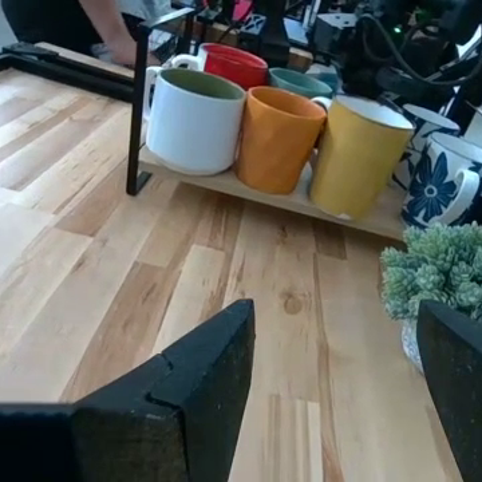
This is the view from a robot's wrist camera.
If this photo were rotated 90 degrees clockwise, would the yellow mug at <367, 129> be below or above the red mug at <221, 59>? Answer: Below
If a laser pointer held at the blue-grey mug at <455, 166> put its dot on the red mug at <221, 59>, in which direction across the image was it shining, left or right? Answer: Left
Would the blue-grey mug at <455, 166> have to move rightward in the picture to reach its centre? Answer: No
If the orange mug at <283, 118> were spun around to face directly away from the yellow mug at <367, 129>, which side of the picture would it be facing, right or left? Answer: Left
